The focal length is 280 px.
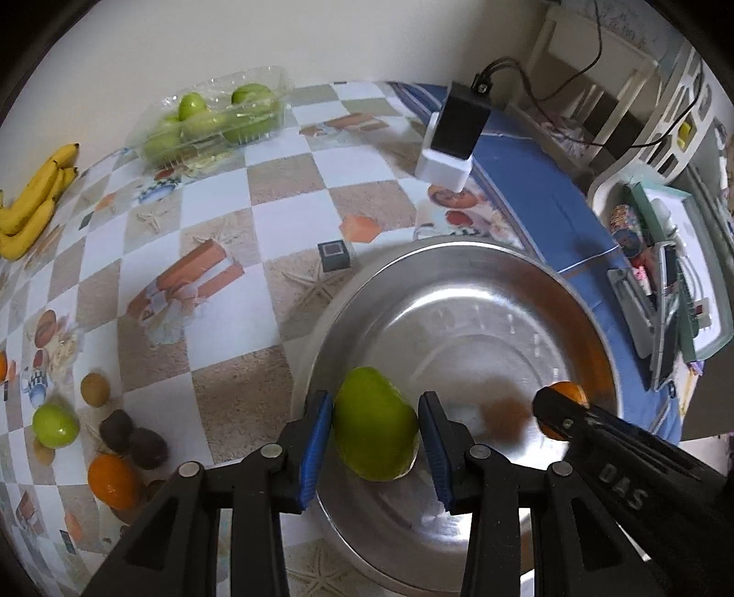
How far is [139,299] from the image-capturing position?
0.541 ft

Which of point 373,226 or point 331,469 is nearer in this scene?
point 331,469

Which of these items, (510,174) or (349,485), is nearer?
(349,485)

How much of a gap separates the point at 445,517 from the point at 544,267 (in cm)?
19.0

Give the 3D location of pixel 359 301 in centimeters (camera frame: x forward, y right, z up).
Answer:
(16.2, -0.7, 1.2)

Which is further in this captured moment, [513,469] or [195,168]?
[195,168]

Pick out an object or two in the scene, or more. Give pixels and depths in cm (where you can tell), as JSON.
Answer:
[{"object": "orange", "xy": [569, 395]}, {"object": "charger block", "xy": [452, 138], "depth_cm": 20.2}, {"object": "green fruit", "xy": [55, 425]}, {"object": "large steel bowl", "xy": [519, 262], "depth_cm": 18.7}, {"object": "green mango", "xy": [374, 425], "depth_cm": 11.2}, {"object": "kiwi", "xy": [95, 388]}]

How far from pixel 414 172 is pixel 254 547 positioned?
0.29m

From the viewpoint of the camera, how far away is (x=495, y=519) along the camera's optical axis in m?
0.05

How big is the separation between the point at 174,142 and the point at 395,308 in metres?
0.28

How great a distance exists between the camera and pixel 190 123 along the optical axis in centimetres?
18.0

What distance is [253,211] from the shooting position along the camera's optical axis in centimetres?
20.5

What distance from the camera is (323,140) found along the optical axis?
0.820 ft

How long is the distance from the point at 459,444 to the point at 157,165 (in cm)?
37.4

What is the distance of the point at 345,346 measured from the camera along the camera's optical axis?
0.536ft

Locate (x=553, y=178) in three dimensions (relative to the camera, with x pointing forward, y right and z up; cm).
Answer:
(29.7, 25.6, 20.3)

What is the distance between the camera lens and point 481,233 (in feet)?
0.74

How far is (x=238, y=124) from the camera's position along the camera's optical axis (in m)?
0.21
